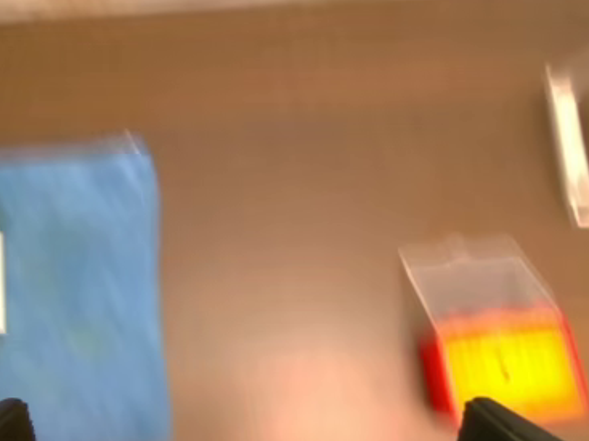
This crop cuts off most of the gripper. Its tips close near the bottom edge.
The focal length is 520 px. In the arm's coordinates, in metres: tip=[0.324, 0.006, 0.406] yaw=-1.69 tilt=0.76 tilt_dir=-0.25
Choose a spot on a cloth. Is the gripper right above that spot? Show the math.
Cloth: pixel (69, 334)
Spot straight below the gripper: (205, 397)
Gap right in the image ≈ -0.133 m
Gap up in the image ≈ 0.055 m
Image right, in the arm's axes = (cos(yaw), sin(yaw)) = (cos(-1.69), sin(-1.69)) = (-0.119, -0.993)
Image up, in the arm's axes = (-sin(yaw), cos(yaw)) = (0.993, -0.119)
Move = gap right · image right + gap up · image up = -0.133 · (-0.119, -0.993) + 0.055 · (0.993, -0.119) = (0.070, 0.126) m
Goal = tip + move = (0.324, 0.006) + (0.070, 0.126) = (0.394, 0.132) m
Length of the move = √(0.070² + 0.126²) = 0.144 m
Lined up (within 0.02 m)? 0.144 ≥ 0.02, so no
